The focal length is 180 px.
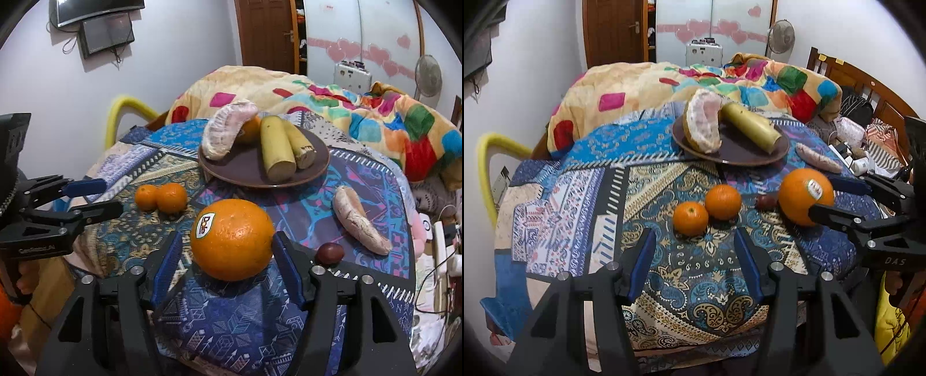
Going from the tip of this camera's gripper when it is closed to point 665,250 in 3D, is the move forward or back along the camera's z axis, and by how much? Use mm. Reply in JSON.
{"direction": "forward", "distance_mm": 27}

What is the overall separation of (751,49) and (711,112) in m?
2.202

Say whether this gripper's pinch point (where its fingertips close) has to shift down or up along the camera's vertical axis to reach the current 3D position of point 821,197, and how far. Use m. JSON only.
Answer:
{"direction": "up", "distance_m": 0.024}

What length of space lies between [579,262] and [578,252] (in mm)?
11

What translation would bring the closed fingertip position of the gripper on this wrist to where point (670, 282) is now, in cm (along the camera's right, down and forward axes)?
(-2.2, 4.7, 0.4)

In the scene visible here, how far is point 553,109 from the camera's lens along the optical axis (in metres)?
1.251

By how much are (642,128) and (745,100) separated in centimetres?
44.2

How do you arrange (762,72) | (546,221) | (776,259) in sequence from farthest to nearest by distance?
1. (762,72)
2. (546,221)
3. (776,259)

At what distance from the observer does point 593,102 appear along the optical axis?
493 millimetres

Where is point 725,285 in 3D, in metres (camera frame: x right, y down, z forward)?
(0.025, 0.083, 0.132)

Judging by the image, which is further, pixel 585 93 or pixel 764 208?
pixel 585 93

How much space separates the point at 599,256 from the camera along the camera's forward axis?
0.148 meters

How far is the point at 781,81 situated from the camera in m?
0.665

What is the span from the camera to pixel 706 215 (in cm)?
16.5

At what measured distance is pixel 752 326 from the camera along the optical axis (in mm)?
117

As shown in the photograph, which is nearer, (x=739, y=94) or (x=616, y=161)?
(x=616, y=161)

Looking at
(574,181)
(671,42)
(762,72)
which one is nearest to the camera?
(574,181)

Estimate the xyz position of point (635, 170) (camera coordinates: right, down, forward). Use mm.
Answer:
(-84, -23, 235)

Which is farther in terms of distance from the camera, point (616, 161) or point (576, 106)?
point (576, 106)

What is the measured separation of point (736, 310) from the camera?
0.118 metres

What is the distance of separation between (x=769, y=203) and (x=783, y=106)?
0.567 m

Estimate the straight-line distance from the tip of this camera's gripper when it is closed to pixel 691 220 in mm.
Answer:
27

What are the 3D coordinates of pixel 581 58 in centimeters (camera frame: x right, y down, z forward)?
(-167.0, -187.3, 165.8)

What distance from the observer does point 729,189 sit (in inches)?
6.84

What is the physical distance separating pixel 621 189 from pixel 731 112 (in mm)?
199

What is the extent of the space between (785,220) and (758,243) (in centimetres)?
4.8

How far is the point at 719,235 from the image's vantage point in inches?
6.74
